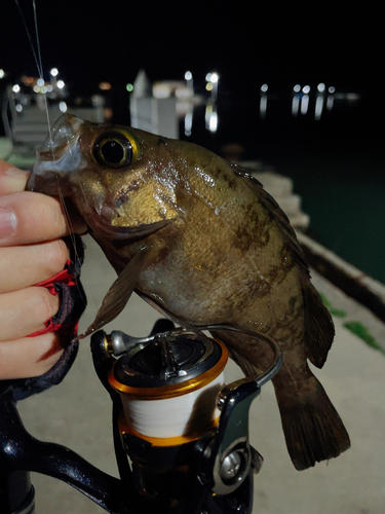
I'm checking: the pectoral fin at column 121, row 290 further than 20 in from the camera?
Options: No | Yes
No

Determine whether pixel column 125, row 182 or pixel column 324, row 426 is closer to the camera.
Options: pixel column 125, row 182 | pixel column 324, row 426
pixel column 125, row 182

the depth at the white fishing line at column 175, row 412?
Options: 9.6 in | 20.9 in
9.6 in

